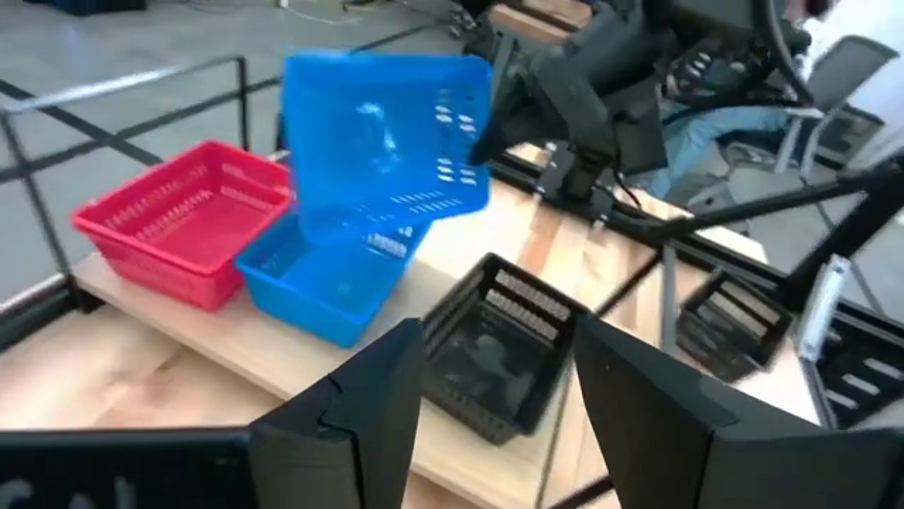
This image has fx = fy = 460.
What's the fingertip-to-target distance if the target is the black basket near (x=500, y=323)? I need it in centimeters. Answer in a sentence. The black basket near (x=500, y=323) is 34.7 cm away.
How far does the arm still need to advance before the fingertips are even with the red basket near (x=171, y=226)? I need it in centimeters. Tell me briefly. Roughly 29.7 cm ahead of the tips.
Tell me whether the blue basket near (x=387, y=112) is above or below the gripper axis in the wrist view, and how far. I need it in centimeters. Answer in a sentence. Jog 4.2 cm up.
gripper has to go right for the blue basket near (x=387, y=112)? Yes or no? No
How far sideways must you move the gripper to be aligned with the red basket near (x=171, y=226)? I need it in centimeters. Tell me briefly. Estimate: 26.8 cm to the left.
How far ahead of the fingertips is the blue basket near (x=387, y=112), measured along the gripper's pointing direction? I need it in centimeters. Answer in a sentence. It's 24.2 cm.
